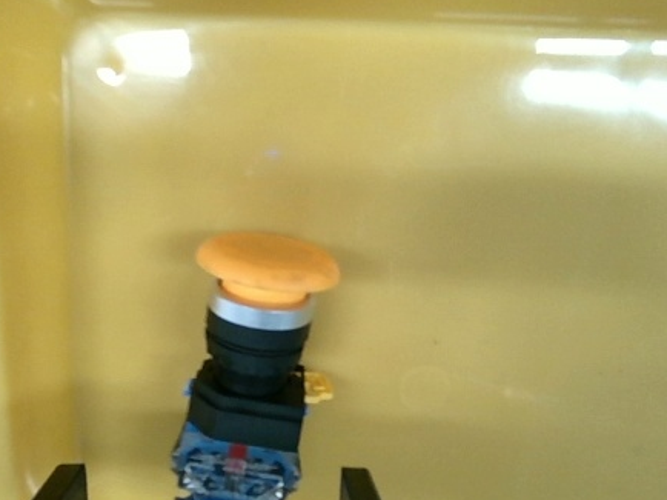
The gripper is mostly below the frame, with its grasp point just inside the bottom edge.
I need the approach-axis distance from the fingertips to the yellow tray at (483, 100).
Roughly 1.5 cm.
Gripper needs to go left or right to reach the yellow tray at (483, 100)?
Right, as far as I can tell.
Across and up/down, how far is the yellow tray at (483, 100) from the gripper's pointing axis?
Move the gripper 7.5 cm right and 10.8 cm up.
